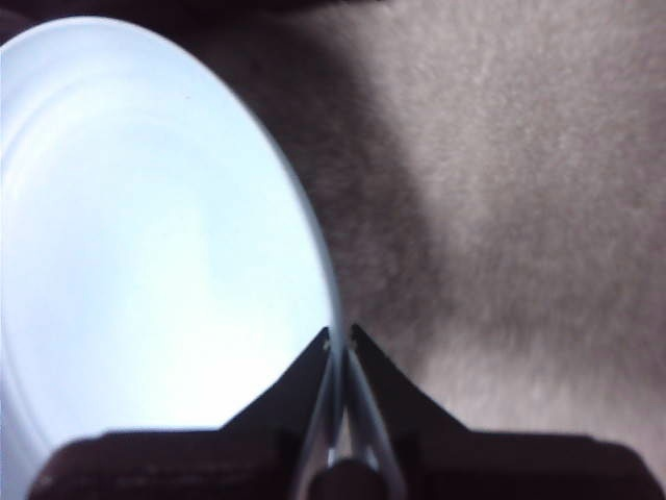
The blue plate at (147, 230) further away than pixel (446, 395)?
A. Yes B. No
A.
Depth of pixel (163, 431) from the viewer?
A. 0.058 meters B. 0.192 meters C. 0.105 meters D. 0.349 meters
A.
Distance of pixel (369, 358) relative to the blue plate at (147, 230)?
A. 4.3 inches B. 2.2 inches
A.
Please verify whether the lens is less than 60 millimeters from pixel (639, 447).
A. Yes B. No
B.
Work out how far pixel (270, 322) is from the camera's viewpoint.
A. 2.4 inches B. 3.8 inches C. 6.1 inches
C.
